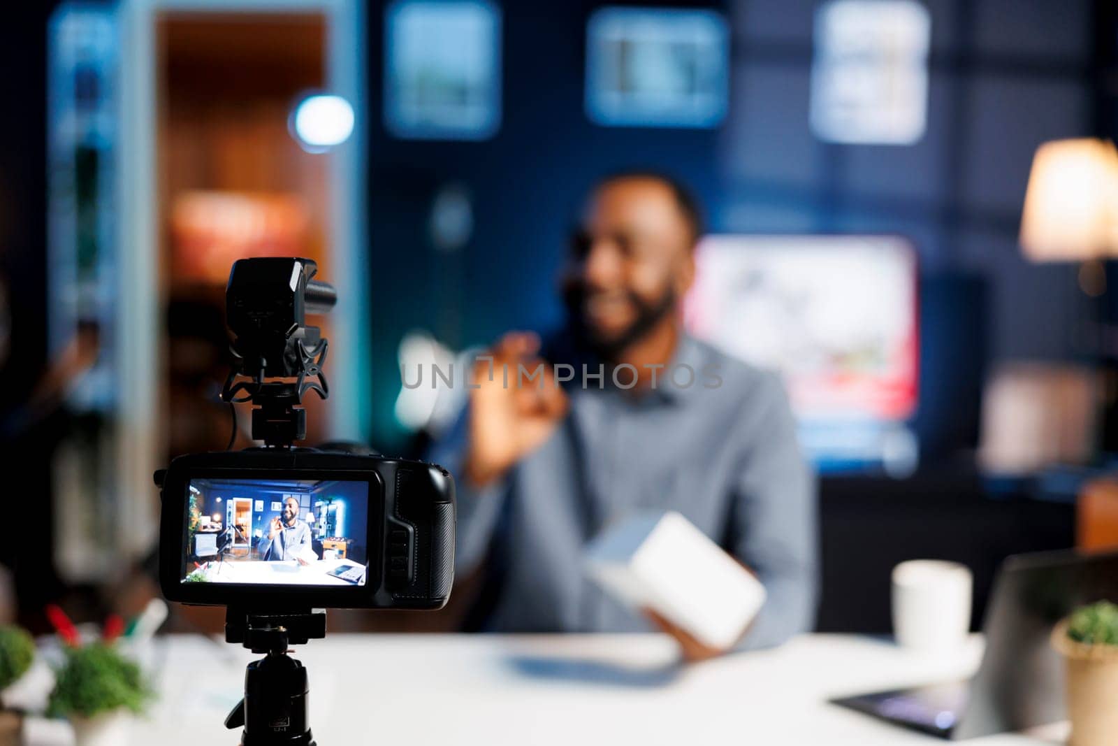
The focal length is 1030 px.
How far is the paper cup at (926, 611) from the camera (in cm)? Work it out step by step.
Edge pixels: (930, 559), (930, 652)
Actual span ≈ 12.9 cm
Span in the image = 652 − 559 = 93 px
Distance = focal length × actual span ÷ span in the image = 1030 × 12.9 ÷ 93 = 142.9 cm
